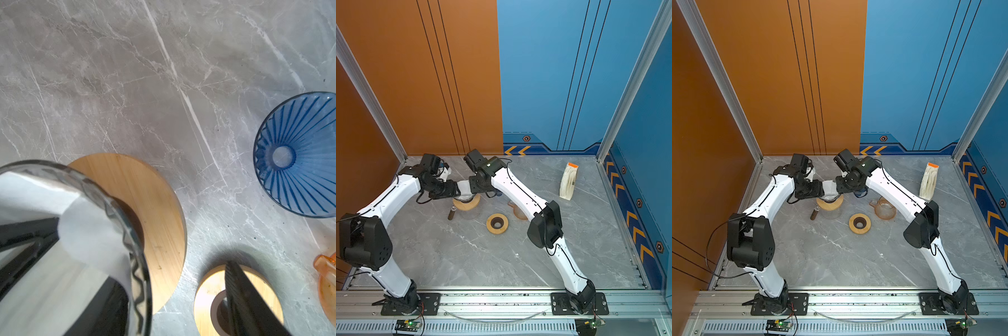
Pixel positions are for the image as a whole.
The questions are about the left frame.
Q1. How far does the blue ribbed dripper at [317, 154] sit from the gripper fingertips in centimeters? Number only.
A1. 18.0

